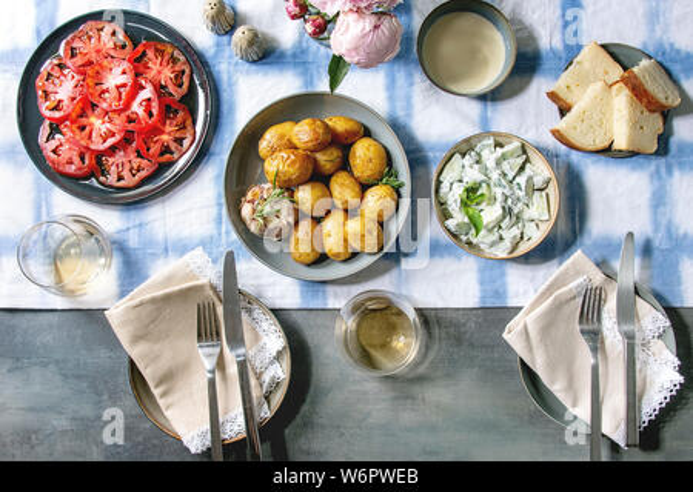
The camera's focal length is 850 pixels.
dist the silver knife at (629, 337) to the beige cloth napkin at (177, 352): 47.8 cm
the grey bowl of baked potato at (311, 172) depth: 89.8 cm
estimated depth of pixel (296, 129): 88.3 cm
Distance (the grey bowl of baked potato at (311, 172), pixel (587, 260)): 30.8 cm
measured distance the silver fork at (593, 343) to the dark plate of sliced tomato at (114, 106): 56.9 cm
pixel (296, 394) depth value: 94.0 cm
